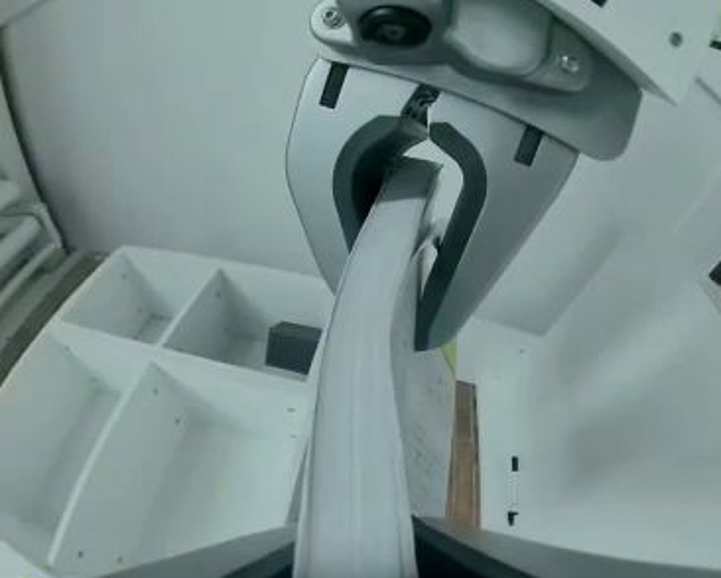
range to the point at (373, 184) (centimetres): 12.8
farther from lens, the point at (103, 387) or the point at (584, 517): point at (103, 387)
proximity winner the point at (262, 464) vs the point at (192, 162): point at (262, 464)
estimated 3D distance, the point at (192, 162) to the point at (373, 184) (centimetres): 100.5
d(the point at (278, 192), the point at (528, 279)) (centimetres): 80.4
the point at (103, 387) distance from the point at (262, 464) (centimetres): 48.1
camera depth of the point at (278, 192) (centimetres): 92.4
